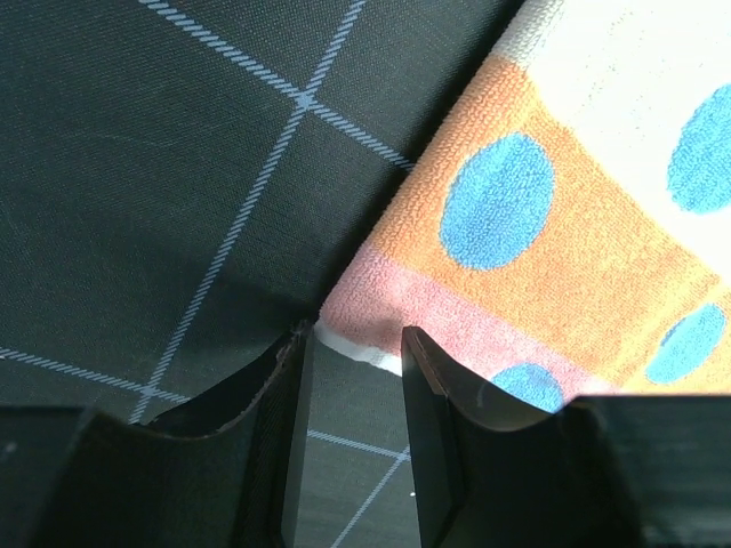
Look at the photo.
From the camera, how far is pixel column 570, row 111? Close to 135 mm.
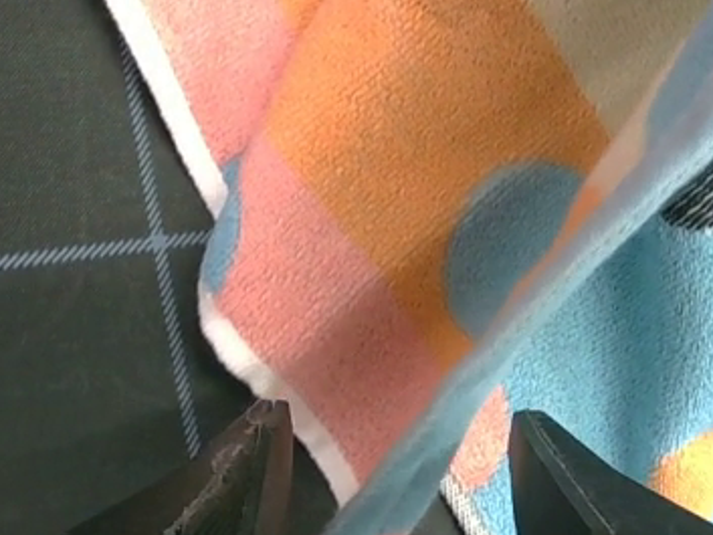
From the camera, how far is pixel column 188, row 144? Close to 191 mm.
